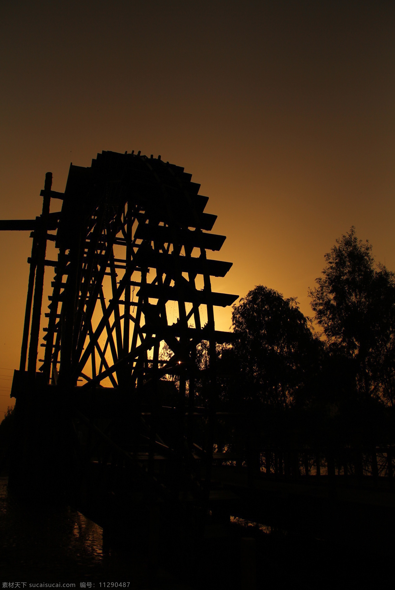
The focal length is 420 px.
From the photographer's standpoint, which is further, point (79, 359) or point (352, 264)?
point (352, 264)

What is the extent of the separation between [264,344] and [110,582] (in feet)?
48.8

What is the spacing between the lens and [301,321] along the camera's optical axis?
1836 centimetres

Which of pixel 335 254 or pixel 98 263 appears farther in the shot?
pixel 335 254

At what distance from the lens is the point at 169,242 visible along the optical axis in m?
7.57

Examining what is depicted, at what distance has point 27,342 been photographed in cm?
1094

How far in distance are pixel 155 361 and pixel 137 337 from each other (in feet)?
4.62

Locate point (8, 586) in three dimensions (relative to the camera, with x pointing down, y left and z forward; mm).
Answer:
(2245, 1459, 3199)

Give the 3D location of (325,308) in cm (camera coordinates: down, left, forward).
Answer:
(63, -594, 1920)

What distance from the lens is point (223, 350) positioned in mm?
18934

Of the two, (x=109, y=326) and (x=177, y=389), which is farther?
(x=177, y=389)

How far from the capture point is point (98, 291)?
746 cm

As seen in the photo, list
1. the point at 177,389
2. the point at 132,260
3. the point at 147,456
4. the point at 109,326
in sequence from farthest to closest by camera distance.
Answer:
the point at 177,389 > the point at 109,326 > the point at 132,260 > the point at 147,456

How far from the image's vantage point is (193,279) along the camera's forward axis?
7.22m

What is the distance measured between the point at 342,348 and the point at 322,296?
2.72 metres

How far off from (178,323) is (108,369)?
4.61ft

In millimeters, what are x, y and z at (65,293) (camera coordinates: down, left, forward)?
(-43, 3520, 11031)

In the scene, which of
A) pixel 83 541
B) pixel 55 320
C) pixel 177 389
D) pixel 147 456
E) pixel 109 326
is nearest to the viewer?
pixel 83 541

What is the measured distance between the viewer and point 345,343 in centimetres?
1839

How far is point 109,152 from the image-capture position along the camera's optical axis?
832 centimetres

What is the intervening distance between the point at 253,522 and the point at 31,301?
319 inches

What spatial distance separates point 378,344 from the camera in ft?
57.7

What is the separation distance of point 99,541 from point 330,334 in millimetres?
15866
